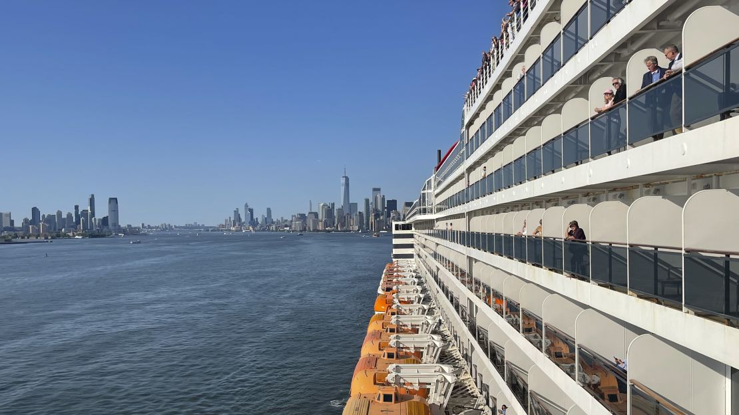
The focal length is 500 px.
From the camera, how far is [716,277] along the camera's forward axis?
6.25 metres

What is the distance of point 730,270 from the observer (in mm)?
5957

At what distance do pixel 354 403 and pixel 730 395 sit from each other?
15.4m

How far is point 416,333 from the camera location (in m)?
35.4

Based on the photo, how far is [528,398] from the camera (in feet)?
47.2

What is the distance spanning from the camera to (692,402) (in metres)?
8.48

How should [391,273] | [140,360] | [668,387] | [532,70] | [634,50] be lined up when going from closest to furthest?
[668,387] → [634,50] → [532,70] → [140,360] → [391,273]

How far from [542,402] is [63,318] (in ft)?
188

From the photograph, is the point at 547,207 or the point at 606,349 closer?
the point at 606,349

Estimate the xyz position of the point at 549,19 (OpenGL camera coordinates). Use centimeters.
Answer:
(521, 544, -1450)

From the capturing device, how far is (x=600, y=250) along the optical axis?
986 cm

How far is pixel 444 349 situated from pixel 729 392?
24149 mm

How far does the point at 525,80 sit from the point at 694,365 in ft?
32.1

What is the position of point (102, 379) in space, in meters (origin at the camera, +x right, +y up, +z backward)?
(-18.85, -12.14, -35.34)

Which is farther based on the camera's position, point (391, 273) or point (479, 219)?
point (391, 273)

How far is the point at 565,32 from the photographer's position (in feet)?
39.9

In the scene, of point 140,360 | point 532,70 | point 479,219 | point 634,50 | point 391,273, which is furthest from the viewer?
point 391,273

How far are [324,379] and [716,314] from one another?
1233 inches

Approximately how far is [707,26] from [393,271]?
196ft

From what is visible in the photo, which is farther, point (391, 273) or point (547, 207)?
point (391, 273)

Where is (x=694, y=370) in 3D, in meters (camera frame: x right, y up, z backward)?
(5.47, -2.75, -8.45)

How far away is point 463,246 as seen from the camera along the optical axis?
89.0ft

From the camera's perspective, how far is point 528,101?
15.2m
